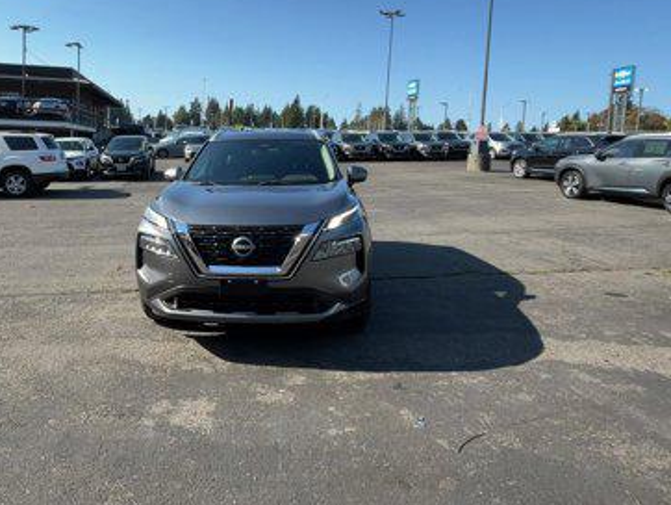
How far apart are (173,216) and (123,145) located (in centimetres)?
1754

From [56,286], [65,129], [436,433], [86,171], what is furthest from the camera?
[65,129]

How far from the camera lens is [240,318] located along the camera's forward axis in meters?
4.05

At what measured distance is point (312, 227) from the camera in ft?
13.6

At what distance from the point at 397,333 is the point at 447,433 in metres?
1.54

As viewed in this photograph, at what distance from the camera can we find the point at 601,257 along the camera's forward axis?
8417mm

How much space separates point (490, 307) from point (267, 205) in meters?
2.69

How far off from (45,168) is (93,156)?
6172 mm

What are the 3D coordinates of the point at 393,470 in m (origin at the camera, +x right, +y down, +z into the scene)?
(0.27, 1.11, 3.13)

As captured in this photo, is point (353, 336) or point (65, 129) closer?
point (353, 336)

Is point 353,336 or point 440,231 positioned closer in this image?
point 353,336

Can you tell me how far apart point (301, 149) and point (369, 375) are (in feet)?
8.88

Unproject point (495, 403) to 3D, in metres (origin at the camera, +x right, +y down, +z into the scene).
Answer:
(0.99, 0.94, 3.90)

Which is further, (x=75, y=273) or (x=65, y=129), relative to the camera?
(x=65, y=129)

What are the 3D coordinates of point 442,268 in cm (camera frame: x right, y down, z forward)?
(129, 16, 735)

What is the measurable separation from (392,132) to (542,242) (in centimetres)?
2820

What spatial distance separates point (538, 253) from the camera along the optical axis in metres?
8.47

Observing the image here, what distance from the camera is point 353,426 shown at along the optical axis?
11.5ft

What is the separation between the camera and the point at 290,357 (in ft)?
14.4

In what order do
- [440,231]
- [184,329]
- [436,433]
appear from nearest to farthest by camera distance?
[436,433] → [184,329] → [440,231]

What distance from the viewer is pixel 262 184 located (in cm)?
513

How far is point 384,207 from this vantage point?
13.0 m

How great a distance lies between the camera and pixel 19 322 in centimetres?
481
